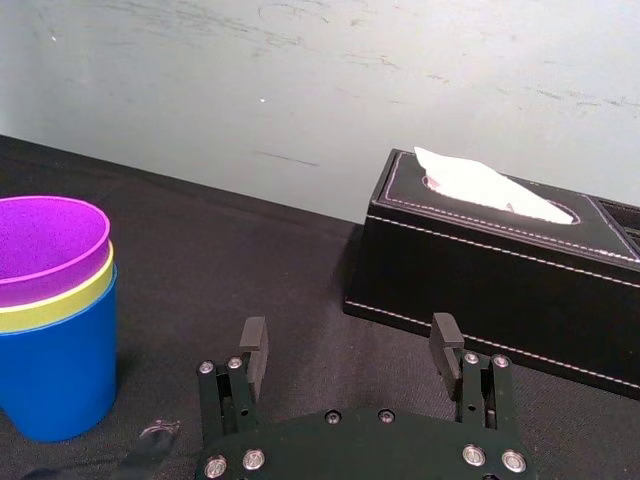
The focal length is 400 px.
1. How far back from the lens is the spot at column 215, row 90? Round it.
~26 inches
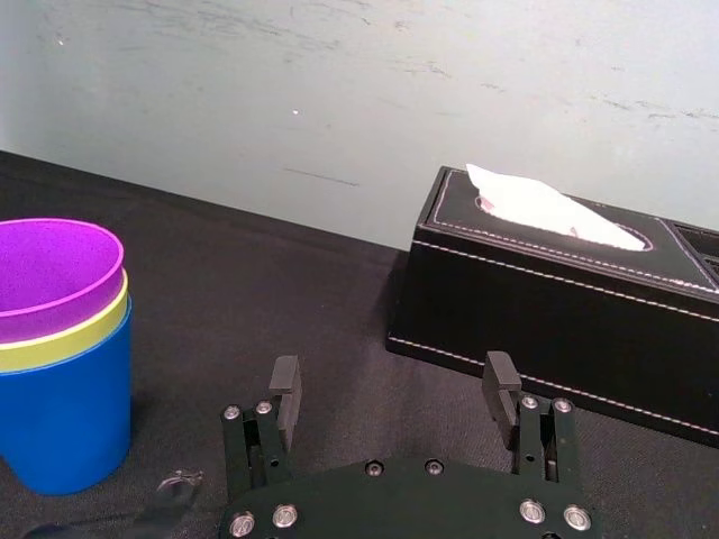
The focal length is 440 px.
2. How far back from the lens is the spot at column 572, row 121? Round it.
~22 inches
